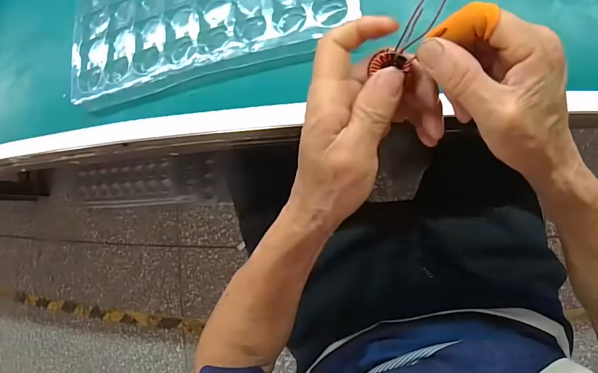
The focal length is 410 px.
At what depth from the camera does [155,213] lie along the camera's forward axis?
1.14m

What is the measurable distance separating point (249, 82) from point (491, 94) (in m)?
0.22

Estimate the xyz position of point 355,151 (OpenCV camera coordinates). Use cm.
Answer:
(3.1, -1.9, 22.4)

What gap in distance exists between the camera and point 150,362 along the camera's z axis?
1.13m

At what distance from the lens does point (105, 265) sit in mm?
1160

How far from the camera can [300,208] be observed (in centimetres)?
26.6

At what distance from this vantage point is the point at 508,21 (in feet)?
0.59

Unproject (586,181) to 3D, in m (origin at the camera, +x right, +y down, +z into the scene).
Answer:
(0.181, -0.002, 0.216)

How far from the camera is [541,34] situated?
17.5 centimetres

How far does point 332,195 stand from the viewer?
9.53 inches

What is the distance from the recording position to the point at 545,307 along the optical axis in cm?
42.3

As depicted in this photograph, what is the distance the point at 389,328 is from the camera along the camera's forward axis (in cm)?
39.4

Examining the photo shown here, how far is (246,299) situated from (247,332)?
35 millimetres

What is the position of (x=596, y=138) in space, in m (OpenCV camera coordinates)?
(0.809, -0.130, 0.904)
